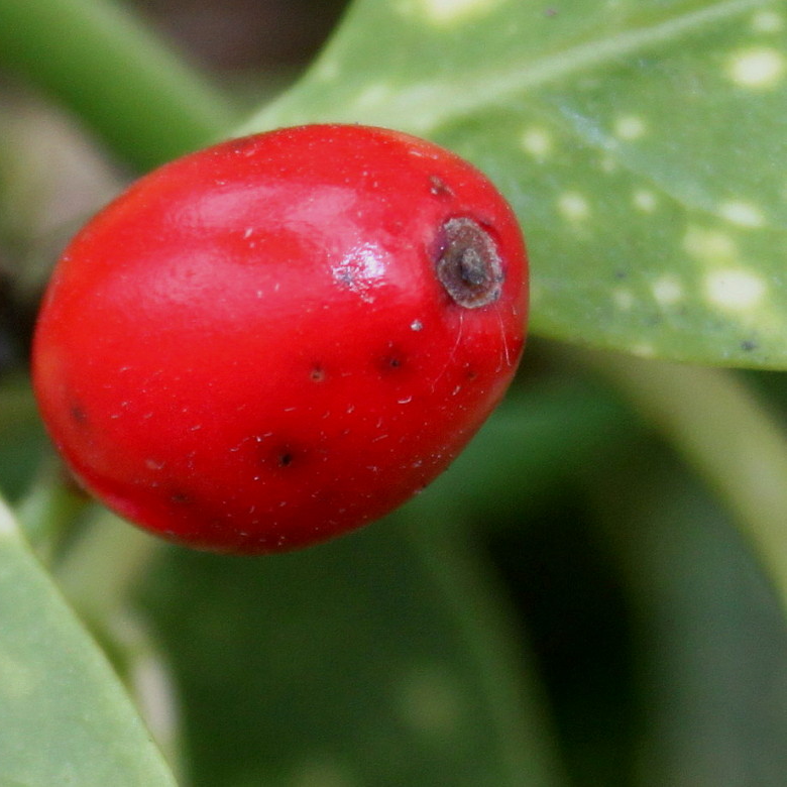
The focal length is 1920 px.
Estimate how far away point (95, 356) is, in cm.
6.3
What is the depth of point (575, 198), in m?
0.07
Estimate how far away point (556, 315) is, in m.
0.07
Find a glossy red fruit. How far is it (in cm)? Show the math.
Pixel: (279, 335)
Edges: (53, 436), (518, 230)
Apparent size = √((518 − 53)² + (436 − 230)²) = 509 px
Actual size ≈ 1.6 cm
Distance from the camera = focal length × actual size / apparent size = 1920 × 1.6 / 509 = 6.0 cm
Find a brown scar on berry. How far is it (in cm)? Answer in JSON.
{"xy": [469, 263], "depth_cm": 6.1}
